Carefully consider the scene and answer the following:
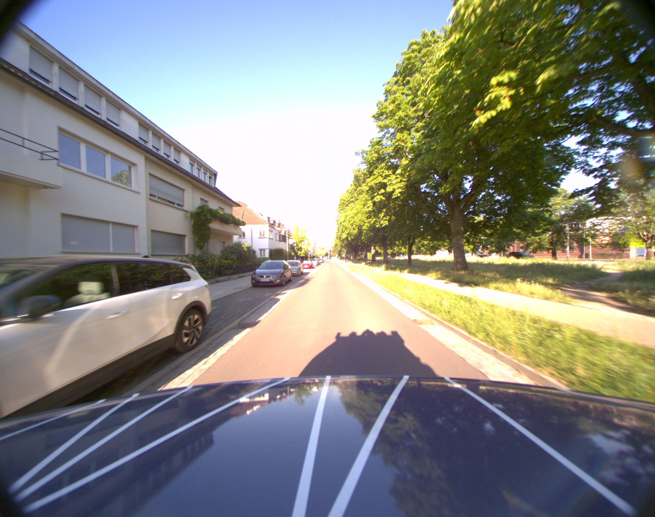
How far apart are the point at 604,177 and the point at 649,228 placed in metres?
28.5

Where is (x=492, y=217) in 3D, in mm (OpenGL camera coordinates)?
(10724, 2830, -15052)

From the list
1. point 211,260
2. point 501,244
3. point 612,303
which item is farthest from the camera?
point 501,244

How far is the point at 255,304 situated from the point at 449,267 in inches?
487

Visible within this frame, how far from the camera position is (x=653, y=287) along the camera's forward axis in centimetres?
621

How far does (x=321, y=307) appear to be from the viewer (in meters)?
7.76

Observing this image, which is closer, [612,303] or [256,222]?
[612,303]

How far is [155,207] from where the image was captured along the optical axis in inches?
507

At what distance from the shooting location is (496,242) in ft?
148

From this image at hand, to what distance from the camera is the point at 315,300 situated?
351 inches

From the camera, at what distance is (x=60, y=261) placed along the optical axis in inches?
321

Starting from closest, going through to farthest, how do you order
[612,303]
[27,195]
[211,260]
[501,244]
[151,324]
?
[151,324] → [612,303] → [27,195] → [211,260] → [501,244]

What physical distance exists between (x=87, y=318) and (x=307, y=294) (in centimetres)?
839

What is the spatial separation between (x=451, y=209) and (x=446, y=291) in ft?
28.7

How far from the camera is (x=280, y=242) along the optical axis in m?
45.2

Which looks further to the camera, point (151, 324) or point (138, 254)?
point (138, 254)

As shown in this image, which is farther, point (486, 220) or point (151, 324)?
point (486, 220)

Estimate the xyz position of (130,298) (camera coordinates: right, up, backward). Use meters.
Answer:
(-2.62, -0.49, -3.03)

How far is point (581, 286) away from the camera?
24.7 ft

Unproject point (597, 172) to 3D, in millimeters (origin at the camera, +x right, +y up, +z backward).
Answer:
(9540, 3159, -8166)

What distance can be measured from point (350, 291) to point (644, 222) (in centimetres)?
3544

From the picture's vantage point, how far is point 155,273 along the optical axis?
3.56 m

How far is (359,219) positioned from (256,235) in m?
17.0
